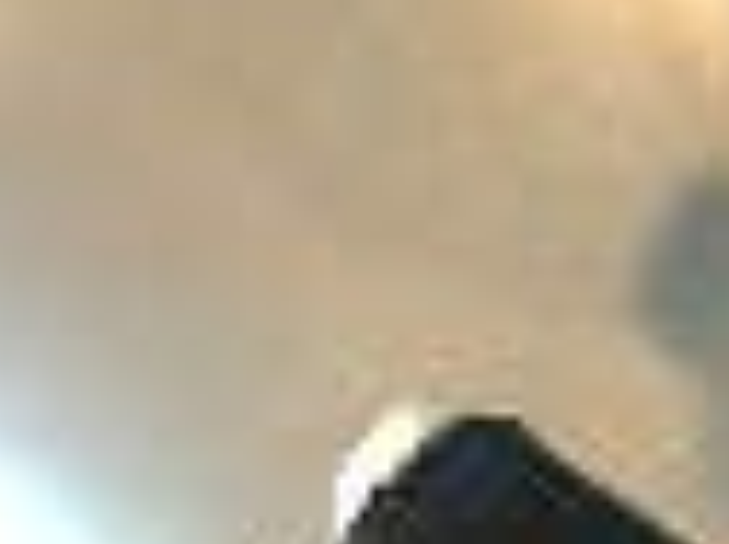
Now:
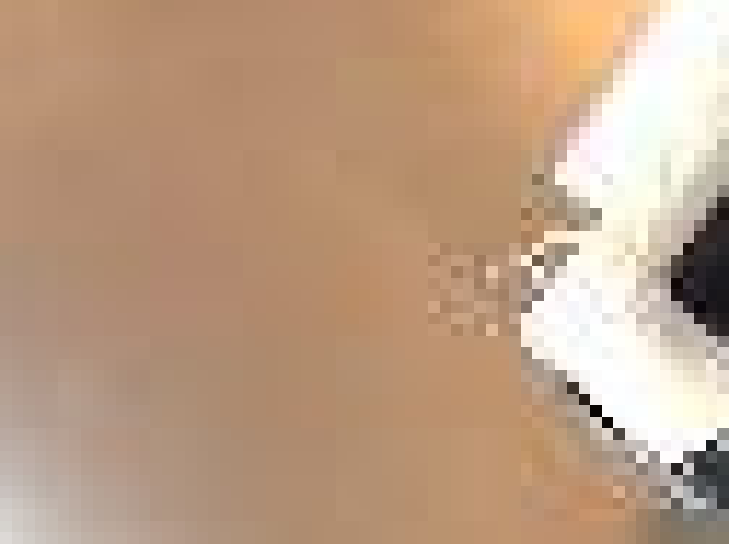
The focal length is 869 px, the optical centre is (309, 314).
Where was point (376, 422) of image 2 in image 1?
[228, 275]
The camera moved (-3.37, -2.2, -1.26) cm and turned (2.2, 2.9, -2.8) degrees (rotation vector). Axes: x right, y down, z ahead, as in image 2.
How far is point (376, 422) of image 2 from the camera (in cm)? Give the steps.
In image 1: (228, 275)
Lens distortion: small
Without the rotation = (228, 275) rotated by (-2.2, -2.9, 2.8) degrees = (185, 303)
Disparity in x = 185 - 376 = -191 px
Pixels from centre = 185 - 309 = -124 px
Depth = (focal length * move right - pixels from centre * move ahead) / disparity = (869 * (-3.37) - (-124) * (-1.26)) / (-191) = (-2928.53 - 156.24) / (-191) = -3084.77 / (-191) = 16.2 cm
